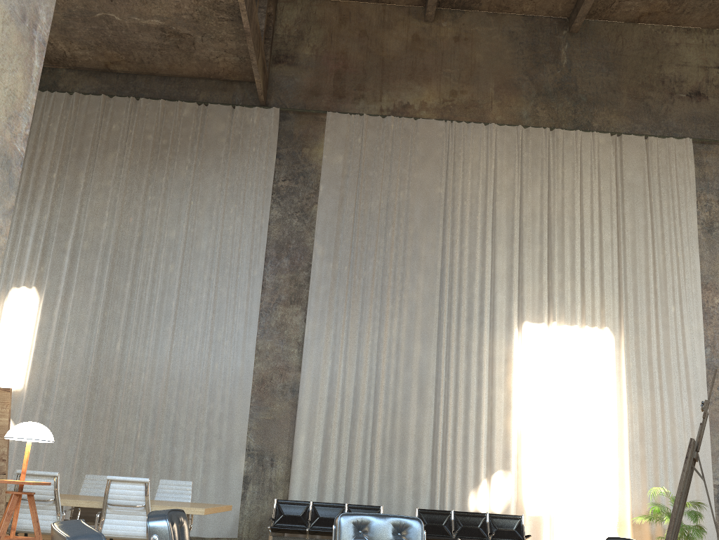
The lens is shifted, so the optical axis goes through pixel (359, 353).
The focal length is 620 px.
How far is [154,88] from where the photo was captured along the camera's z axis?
13027 millimetres

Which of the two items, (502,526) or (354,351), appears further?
(354,351)

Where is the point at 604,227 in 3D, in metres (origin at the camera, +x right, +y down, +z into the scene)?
(4.94, -2.53, 12.41)

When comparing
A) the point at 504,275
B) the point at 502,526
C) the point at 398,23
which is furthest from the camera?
the point at 398,23

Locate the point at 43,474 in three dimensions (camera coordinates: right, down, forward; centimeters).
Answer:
(-311, 119, 608)

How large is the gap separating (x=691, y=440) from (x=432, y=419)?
7341mm

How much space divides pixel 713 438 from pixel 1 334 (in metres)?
13.6

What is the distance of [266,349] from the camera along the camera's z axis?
11866 mm

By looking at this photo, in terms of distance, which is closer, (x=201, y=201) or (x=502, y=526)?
(x=502, y=526)

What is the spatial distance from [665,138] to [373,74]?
20.7 feet

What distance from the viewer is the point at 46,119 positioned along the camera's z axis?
12.6 m

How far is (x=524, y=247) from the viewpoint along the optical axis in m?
12.3

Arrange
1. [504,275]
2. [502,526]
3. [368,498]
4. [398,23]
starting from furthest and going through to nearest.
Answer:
[398,23]
[504,275]
[368,498]
[502,526]

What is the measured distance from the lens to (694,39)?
13.7 meters

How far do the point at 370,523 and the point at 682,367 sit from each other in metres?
9.87

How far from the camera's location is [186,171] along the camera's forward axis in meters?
12.5

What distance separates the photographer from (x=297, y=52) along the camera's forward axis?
43.7ft

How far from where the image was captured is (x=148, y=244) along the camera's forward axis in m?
12.1

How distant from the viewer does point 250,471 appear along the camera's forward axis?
1136 cm

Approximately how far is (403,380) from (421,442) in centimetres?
122

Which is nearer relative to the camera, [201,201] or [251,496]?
[251,496]

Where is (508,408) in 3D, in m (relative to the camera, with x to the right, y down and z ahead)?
(2.79, 1.03, 11.55)

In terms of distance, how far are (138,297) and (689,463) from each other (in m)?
10.1
